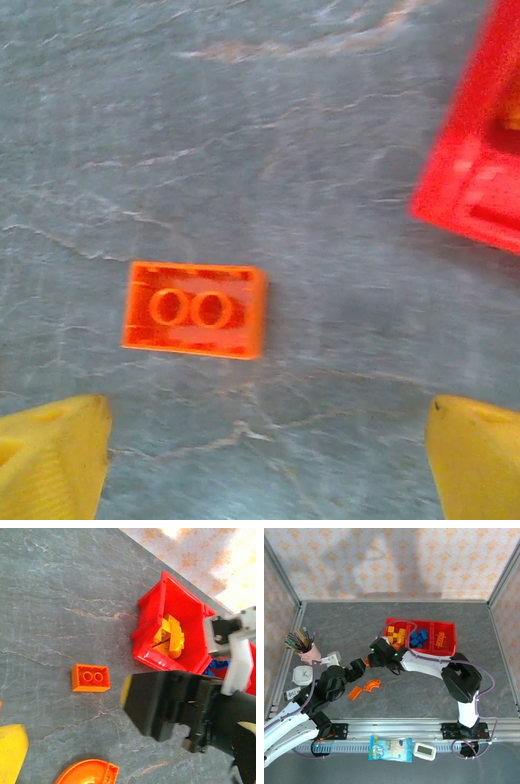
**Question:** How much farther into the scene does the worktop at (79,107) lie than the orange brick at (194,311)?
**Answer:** About 2.0 inches.

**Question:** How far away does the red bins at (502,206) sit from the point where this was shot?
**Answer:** About 4.7 inches.

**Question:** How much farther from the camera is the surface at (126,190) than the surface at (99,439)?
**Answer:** About 4.0 inches.

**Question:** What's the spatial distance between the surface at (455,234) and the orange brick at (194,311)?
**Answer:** About 4.0 inches.

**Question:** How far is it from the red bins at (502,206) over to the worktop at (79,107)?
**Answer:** About 7.4 inches.

